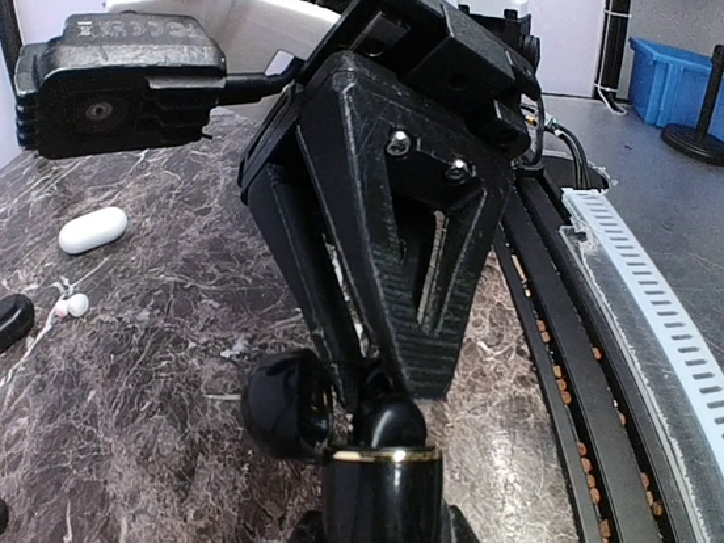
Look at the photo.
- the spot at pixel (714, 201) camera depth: 38 centimetres.
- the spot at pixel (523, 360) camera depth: 24 centimetres.
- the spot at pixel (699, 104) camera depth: 50 centimetres.
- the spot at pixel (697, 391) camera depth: 20 centimetres.
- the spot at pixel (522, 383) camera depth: 23 centimetres.
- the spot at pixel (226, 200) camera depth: 40 centimetres.
